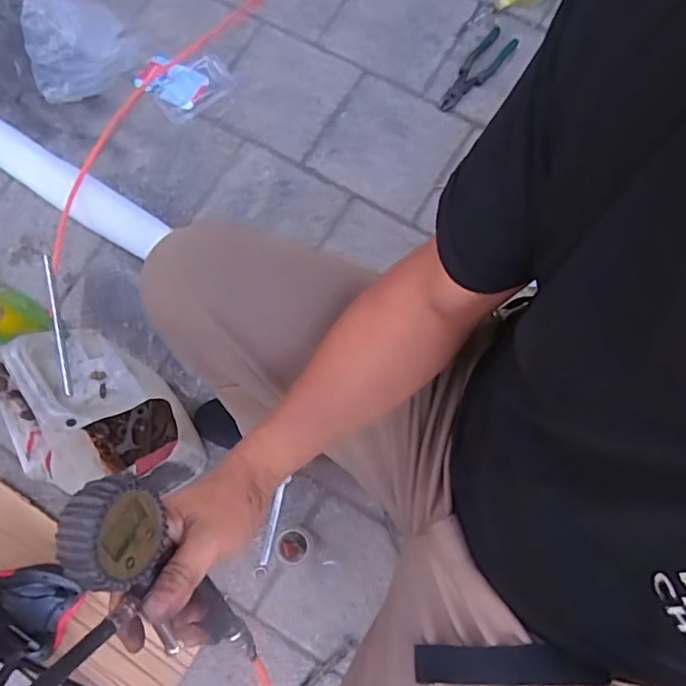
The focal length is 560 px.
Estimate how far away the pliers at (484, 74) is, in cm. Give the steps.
Opposite edges: (513, 38), (446, 112)
Real span across the view ~ 19.7 cm
Apparent span = sqrt((513 - 446)**2 + (112 - 38)**2) = 100 px
Distance = focal length * real span / apparent span = 560 * 19.7 / 100 = 110.3 cm
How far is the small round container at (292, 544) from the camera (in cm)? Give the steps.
Opposite edges: (274, 546), (313, 546)
Real span across the view ~ 6.3 cm
Apparent span = 313 - 274 = 39 px
Distance = focal length * real span / apparent span = 560 * 6.3 / 39 = 90.5 cm
